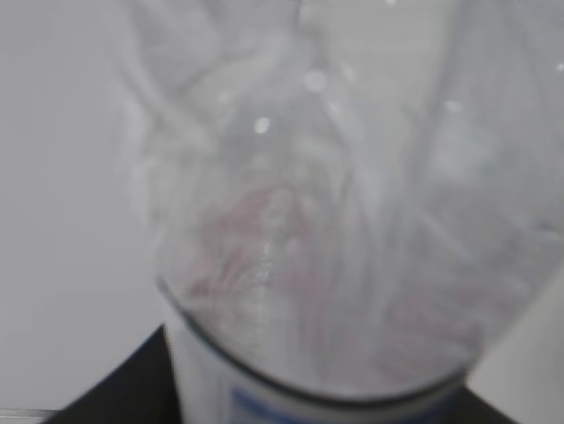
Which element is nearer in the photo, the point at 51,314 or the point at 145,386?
the point at 145,386

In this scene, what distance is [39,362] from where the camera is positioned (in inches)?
13.95

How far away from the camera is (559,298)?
0.835ft

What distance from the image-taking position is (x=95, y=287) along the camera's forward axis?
1.152 ft

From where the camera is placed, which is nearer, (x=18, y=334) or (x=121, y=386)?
(x=121, y=386)

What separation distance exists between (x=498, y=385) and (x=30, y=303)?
1.079 ft

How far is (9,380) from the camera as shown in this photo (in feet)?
1.145

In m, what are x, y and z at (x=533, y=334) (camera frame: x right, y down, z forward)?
(0.144, 0.070, 0.276)

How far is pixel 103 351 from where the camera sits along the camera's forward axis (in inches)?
14.21

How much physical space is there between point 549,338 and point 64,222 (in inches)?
12.57

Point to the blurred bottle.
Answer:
[332,218]

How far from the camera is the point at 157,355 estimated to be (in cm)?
8.6

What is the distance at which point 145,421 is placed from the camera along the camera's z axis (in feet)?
0.223

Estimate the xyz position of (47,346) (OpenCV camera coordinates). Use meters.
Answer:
(-0.176, 0.101, 0.355)

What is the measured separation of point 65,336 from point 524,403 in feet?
1.031

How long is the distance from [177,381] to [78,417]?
1.6 centimetres

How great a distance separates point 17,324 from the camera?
349mm

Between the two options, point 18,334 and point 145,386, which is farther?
point 18,334
